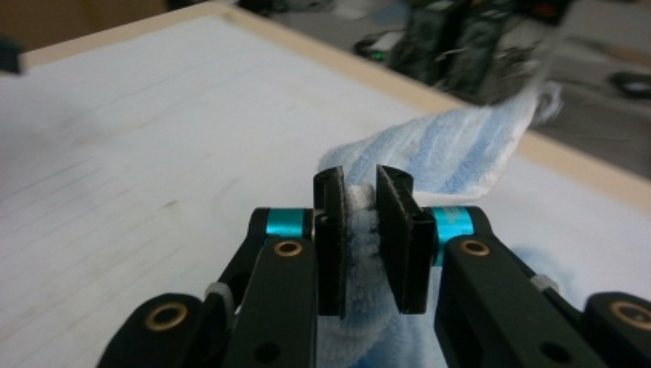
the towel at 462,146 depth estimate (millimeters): 134
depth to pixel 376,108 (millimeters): 354
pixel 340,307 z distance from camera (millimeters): 81
